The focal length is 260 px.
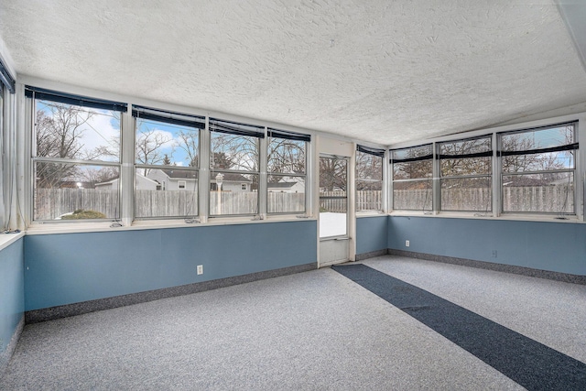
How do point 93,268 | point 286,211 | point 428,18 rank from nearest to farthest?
1. point 428,18
2. point 93,268
3. point 286,211

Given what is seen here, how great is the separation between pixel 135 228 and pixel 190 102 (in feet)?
5.58

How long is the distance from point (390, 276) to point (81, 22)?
462cm

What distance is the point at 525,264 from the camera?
4.12 m

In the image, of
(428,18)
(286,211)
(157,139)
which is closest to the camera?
(428,18)

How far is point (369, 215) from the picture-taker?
5434 millimetres

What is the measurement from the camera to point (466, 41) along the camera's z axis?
203cm

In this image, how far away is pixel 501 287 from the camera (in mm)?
3623

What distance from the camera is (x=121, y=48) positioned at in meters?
2.12

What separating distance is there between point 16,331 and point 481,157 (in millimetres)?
6550

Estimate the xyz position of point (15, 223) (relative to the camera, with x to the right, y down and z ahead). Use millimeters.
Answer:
(-2764, 282, 2561)

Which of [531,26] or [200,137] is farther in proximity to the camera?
[200,137]

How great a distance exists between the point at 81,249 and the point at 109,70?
6.16 feet

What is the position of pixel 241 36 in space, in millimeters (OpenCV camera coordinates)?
(-397, -1224, 1978)

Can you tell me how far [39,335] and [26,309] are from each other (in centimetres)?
39

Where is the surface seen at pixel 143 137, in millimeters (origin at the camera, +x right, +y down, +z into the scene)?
(-1895, -730, 3260)

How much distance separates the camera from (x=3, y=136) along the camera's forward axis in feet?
7.78

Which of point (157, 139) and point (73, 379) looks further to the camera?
point (157, 139)

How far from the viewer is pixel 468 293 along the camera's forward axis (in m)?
3.41

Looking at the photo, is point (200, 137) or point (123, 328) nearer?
point (123, 328)

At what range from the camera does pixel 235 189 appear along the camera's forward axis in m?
3.94

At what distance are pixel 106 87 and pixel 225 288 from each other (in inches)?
112

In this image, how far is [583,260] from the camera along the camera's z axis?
3664mm
